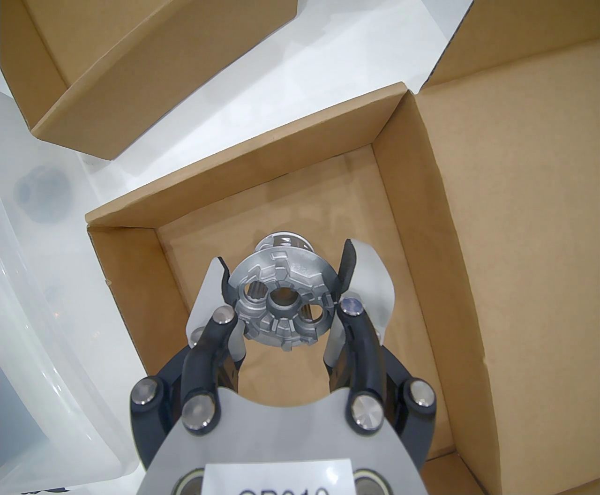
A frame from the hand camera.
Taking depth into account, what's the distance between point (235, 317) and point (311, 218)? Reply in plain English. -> As the crow flies, point (235, 317) to point (311, 218) is 12.4 cm.
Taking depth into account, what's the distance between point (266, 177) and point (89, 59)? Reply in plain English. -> As the crow flies, point (266, 177) to point (89, 59) is 22.6 cm.
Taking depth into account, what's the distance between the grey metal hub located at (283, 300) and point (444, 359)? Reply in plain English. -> As the crow flies, the grey metal hub located at (283, 300) to point (444, 359) is 15.5 cm.
